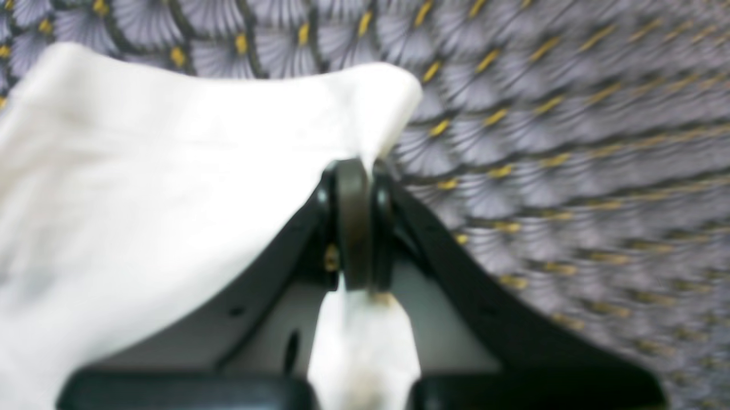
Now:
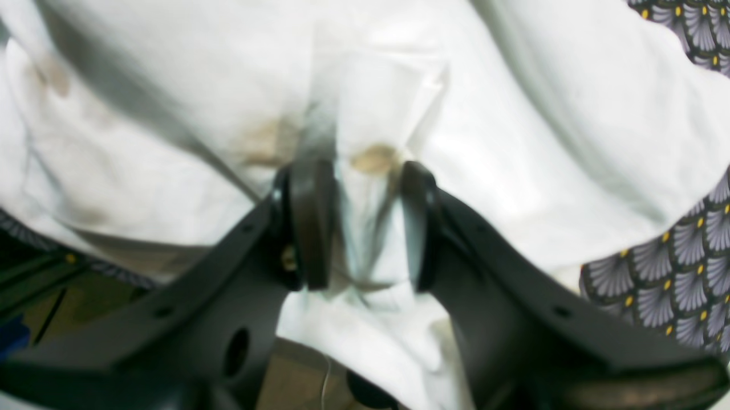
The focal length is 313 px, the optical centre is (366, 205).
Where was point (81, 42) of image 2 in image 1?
out of view
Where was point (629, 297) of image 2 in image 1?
out of view
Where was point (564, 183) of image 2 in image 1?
out of view
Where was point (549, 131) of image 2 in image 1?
out of view
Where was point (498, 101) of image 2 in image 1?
out of view
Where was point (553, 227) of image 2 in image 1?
out of view
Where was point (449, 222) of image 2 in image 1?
on the gripper
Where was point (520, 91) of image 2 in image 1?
out of view
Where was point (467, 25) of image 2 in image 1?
out of view
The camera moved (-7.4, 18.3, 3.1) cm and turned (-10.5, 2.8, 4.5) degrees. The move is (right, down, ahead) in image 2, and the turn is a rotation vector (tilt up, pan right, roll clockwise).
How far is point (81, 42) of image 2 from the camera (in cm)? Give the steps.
Match in image 1: out of view, so can't triangulate
Depth ≈ 11.3 cm
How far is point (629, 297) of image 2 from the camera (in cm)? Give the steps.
Match in image 1: out of view, so can't triangulate
Depth ≈ 17.1 cm
